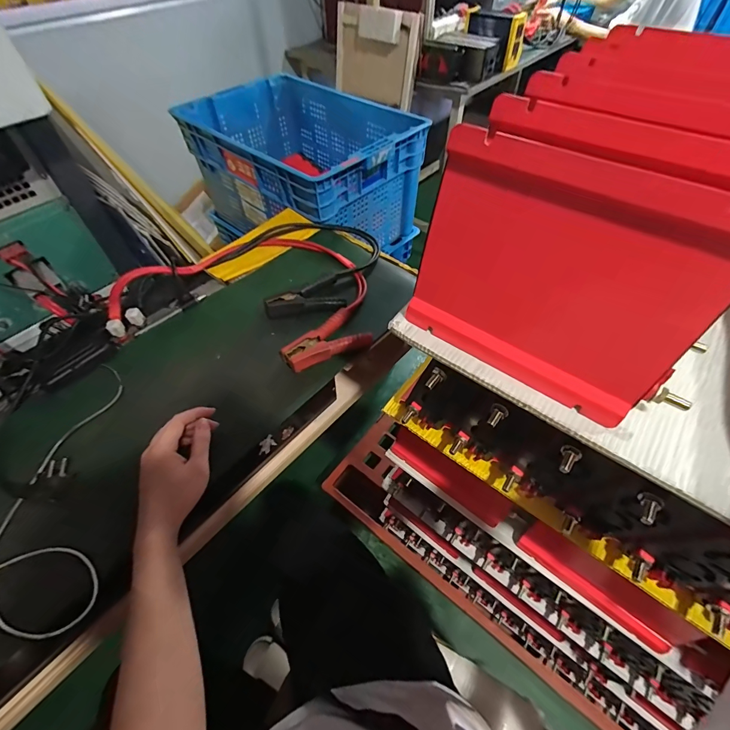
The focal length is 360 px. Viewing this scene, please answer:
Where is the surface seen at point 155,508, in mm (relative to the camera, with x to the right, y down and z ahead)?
(-223, 153, 386)

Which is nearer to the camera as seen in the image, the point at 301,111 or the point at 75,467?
the point at 75,467

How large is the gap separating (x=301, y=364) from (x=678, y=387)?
0.433 meters

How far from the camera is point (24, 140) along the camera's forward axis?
1.720 feet

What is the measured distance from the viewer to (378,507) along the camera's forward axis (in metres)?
1.178

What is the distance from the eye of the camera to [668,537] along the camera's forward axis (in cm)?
32.8

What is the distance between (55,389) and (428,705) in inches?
25.83

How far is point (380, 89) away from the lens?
146.5 centimetres

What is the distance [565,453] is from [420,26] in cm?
159.9

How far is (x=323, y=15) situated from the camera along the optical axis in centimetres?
172.0

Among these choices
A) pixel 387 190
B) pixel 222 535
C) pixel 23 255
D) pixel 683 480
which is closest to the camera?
pixel 683 480

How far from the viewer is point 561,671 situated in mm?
820

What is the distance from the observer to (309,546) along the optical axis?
1.033 metres

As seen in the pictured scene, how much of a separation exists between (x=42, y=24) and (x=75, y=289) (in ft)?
3.539

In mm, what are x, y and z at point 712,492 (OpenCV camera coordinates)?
(246, 90, 257)

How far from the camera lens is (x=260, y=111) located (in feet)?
3.589

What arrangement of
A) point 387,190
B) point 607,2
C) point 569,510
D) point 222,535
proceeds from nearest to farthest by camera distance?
1. point 569,510
2. point 387,190
3. point 222,535
4. point 607,2

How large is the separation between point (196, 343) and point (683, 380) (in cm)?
77.3

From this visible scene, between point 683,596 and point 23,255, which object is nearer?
point 683,596

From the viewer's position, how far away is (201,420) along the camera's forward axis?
1.494 ft

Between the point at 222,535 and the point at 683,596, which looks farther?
the point at 222,535

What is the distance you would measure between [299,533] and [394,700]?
62.1 cm

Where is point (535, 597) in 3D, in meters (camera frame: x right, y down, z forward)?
(0.301, 0.410, 0.638)
